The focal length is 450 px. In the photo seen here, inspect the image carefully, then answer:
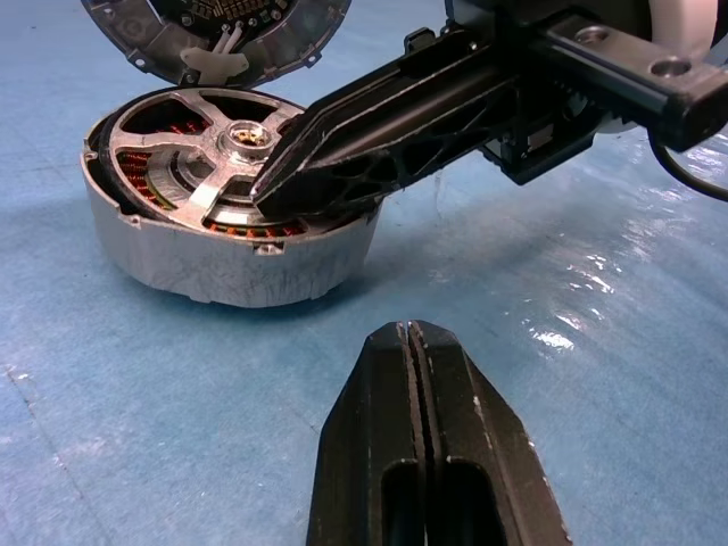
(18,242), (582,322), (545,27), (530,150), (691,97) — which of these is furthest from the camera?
(582,322)

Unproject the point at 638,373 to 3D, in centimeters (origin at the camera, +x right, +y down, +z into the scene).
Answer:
(9.6, 3.4, 15.6)

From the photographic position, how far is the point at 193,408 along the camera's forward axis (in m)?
0.12

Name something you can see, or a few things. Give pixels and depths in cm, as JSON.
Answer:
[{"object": "round grey motor housing", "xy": [228, 257], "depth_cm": 11.8}, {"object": "open lid", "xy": [216, 30], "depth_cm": 14.6}]

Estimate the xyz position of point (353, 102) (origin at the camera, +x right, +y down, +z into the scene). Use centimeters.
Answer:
(-0.3, -4.3, 11.1)

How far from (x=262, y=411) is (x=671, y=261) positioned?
208 mm

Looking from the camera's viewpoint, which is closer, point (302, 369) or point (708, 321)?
point (302, 369)

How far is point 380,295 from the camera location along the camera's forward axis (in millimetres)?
165

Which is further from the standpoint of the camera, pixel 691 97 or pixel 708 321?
pixel 708 321

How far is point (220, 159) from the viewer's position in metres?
0.13

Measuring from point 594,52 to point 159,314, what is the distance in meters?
0.14

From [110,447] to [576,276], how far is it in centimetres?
18.2

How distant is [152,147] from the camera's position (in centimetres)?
13.0

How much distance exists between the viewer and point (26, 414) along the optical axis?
109 mm

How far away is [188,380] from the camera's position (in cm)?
12.4

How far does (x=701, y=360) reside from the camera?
0.17 metres

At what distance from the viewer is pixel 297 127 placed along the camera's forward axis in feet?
0.38

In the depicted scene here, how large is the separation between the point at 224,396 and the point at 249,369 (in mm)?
11
